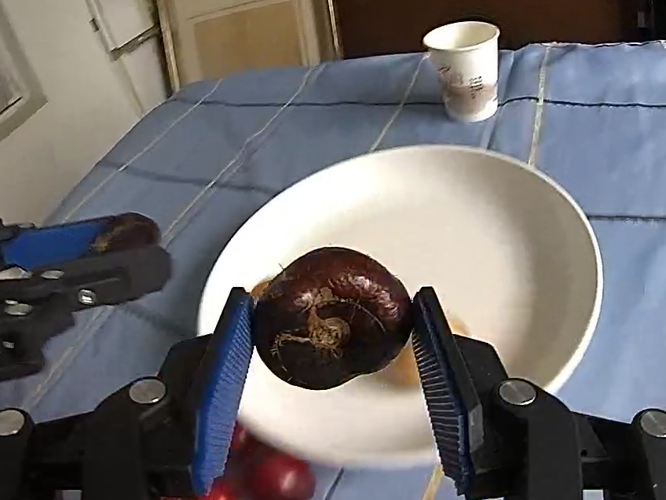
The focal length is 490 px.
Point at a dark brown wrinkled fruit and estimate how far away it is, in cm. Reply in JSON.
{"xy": [333, 318], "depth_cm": 11.6}
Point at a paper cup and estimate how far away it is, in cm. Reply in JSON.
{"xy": [459, 48], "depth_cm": 41.7}
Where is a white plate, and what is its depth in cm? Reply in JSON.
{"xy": [477, 226], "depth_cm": 34.1}
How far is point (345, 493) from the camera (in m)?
0.218
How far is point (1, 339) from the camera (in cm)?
10.4
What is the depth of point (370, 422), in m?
0.240
